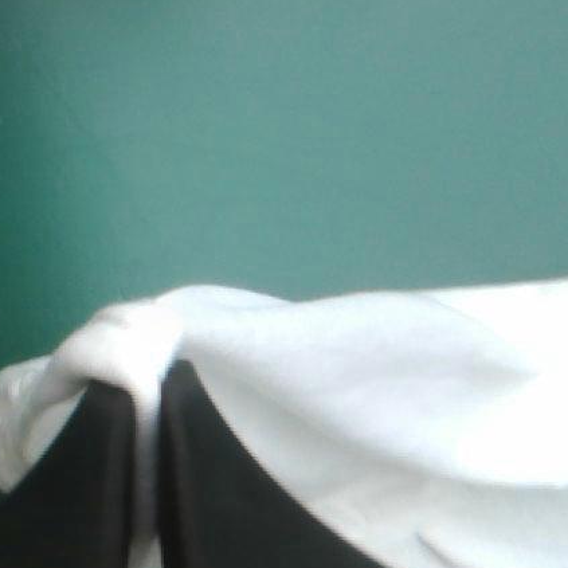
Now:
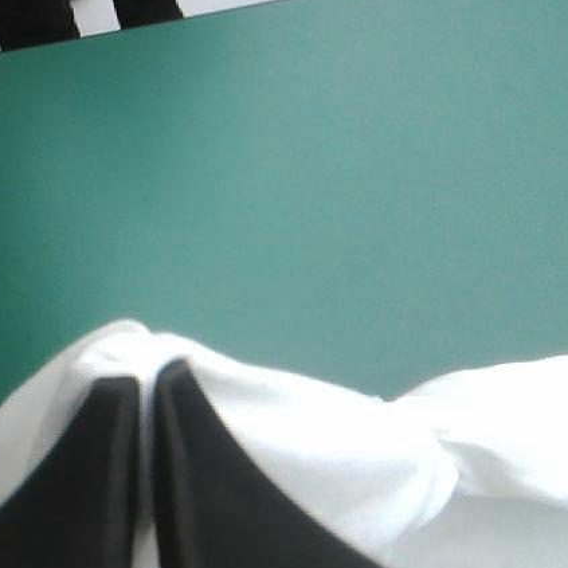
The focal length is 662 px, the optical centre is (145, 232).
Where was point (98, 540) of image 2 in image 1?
on the gripper
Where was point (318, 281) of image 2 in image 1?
[302, 17]
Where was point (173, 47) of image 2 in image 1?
out of view
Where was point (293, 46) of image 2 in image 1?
out of view
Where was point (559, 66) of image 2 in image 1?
out of view
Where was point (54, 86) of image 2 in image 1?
out of view
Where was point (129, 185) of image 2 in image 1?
out of view
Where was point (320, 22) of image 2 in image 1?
out of view
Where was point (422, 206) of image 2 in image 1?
out of view
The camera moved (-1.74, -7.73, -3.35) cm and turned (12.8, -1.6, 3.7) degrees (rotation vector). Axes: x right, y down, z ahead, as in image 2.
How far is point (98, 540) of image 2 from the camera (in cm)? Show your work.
Same point in image 1: it moves with the camera, so can't triangulate
Depth by eye ≈ 6.6 cm
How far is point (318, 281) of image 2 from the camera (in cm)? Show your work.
Same point in image 1: (302, 17)
Lens distortion: small
Corrected for the turn = (302, 17) rotated by (-12.8, 1.6, -3.7) degrees = (305, 161)
Shift in y = 161 − 281 = -120 px
Pixels from centre = 161 − 232 = -71 px
Depth = (focal length × move down − pixels from centre × move ahead) ÷ shift = (662 × (-7.73) − (-71) × (-3.35)) ÷ (-120) = (-5117.26 − 237.85) ÷ (-120) = -5355.11 ÷ (-120) = 44.6 cm
